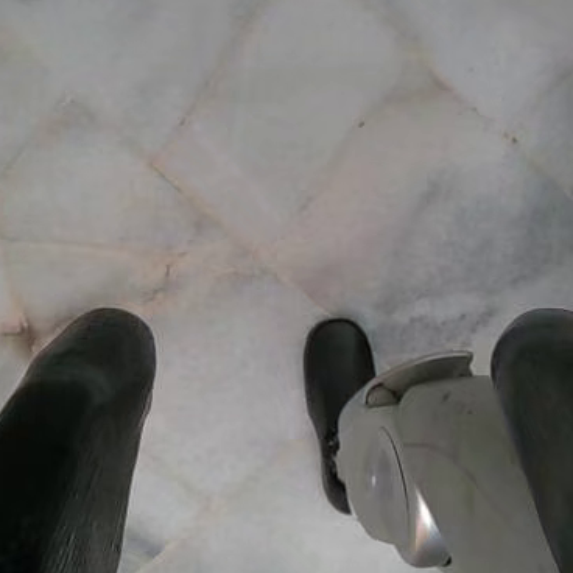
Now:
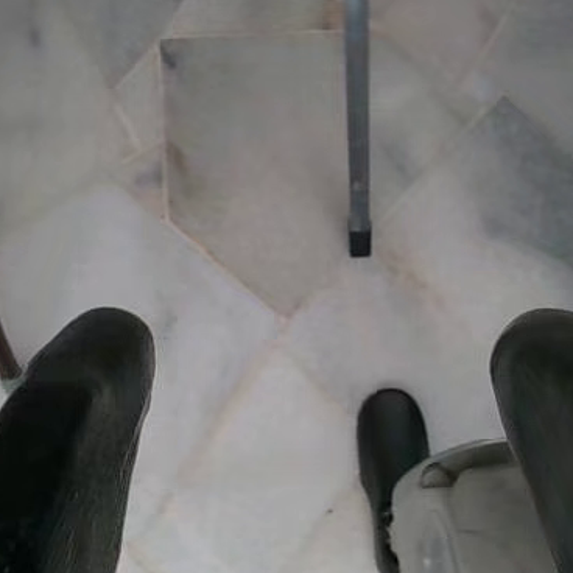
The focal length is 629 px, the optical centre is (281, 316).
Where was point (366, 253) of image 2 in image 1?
out of view
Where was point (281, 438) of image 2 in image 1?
[316, 43]
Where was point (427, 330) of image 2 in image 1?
out of view
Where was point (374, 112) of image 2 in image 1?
out of view
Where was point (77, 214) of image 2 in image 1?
out of view
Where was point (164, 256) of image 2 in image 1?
out of view
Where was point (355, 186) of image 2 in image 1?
out of view
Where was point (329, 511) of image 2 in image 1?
[363, 120]
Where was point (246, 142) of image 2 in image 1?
out of view
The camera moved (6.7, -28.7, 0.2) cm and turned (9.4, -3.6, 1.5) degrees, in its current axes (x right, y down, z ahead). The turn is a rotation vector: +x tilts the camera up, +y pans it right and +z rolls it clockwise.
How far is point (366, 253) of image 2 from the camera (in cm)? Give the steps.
In image 1: out of view, so can't triangulate
Estimated depth ~ 64.4 cm
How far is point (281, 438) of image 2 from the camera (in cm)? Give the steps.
In image 1: (316, 43)
Lens distortion: small
Corrected for the turn = (316, 43) rotated by (-9.4, 3.6, -1.5) degrees = (347, 156)
Parallax in y = 156 - 438 = -282 px
Pixels from centre = 156 - 316 = -160 px
Depth = (focal length * move down - pixels from centre * move ahead) / parallax = (629 * (-28.7) - (-160) * 0.2) / (-282) = (-18052.3 - (-32)) / (-282) = -18020.3 / (-282) = 63.9 cm
